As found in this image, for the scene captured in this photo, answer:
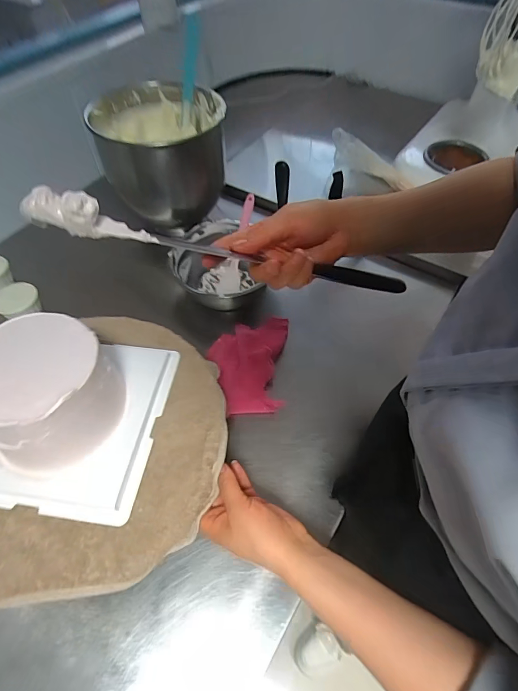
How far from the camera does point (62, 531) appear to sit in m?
0.339

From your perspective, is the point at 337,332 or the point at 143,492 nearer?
the point at 143,492

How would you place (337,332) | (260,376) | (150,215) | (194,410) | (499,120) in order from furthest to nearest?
(499,120) > (150,215) > (337,332) > (260,376) > (194,410)

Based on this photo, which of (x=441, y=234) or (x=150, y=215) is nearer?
(x=441, y=234)

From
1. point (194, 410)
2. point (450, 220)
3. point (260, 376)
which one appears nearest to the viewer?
point (450, 220)

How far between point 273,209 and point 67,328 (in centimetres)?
60.6

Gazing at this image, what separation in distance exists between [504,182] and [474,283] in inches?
6.23

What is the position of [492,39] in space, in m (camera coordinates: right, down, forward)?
(0.387, -0.507, 0.641)

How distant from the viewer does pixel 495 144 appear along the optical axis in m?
0.959

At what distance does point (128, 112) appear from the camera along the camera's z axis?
28.25 inches

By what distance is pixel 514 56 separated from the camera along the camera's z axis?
606mm

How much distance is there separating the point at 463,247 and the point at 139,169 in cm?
48.4

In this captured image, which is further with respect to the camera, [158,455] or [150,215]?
[150,215]

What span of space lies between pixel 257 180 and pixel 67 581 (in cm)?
96.8

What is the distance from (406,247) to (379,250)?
0.093 feet

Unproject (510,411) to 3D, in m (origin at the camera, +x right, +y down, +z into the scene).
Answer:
(0.126, 0.033, 0.194)

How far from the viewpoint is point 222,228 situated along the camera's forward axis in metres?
0.696

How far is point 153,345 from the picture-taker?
46.4 cm

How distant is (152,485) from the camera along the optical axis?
36.2 cm

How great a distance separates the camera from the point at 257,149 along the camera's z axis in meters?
0.956

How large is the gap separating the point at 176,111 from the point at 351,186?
1.312 feet

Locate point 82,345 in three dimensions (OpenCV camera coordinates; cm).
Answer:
(-15.5, 0.0, 34.2)

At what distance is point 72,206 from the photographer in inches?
9.70
